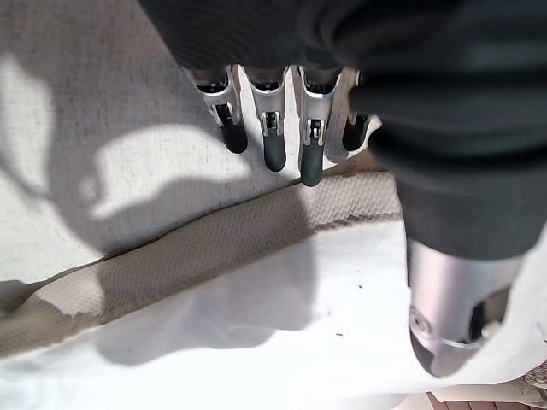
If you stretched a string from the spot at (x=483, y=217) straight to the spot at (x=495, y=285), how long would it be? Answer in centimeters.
2.2 cm
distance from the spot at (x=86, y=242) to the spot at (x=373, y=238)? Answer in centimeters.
16.8 cm
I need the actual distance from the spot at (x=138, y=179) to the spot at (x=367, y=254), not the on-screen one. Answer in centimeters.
13.7 cm
